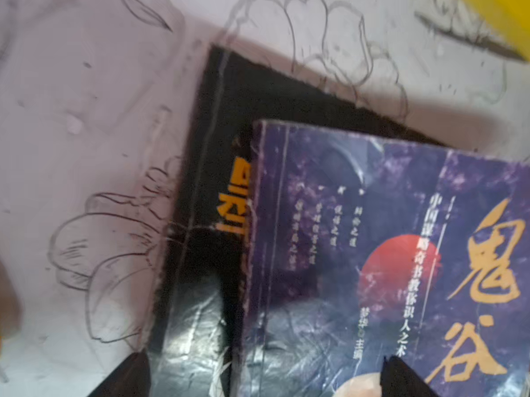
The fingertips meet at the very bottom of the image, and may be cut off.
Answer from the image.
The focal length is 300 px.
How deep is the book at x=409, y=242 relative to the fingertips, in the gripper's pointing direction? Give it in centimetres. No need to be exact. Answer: around 4 centimetres
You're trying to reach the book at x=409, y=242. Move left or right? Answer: right
